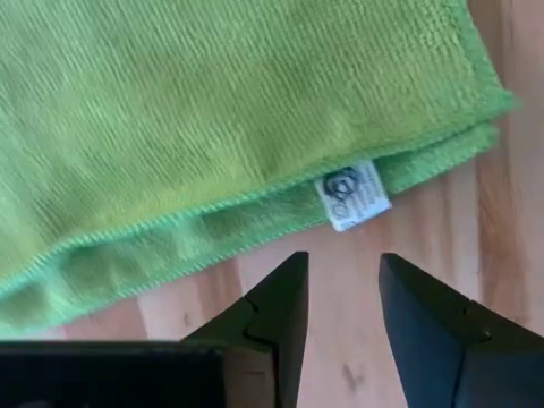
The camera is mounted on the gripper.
**Question:** Would the green towel seen at (x=158, y=115) remain out ahead of the end effector after it moves 1 centimeter forward? (yes/no)
**Answer:** yes

**Question:** Would the small white tag seen at (x=351, y=192) remain out ahead of the end effector after it moves 1 centimeter forward? (yes/no)
**Answer:** yes

**Question:** Looking at the image, is the green towel seen at (x=158, y=115) situated on the gripper's left or right?
**Answer:** left

